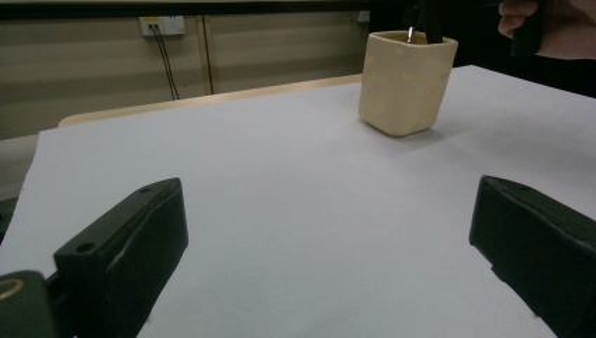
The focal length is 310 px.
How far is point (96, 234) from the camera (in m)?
0.063
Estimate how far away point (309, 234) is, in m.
0.230
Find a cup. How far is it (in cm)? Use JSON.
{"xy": [406, 72], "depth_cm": 32.2}
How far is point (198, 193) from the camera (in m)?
0.266
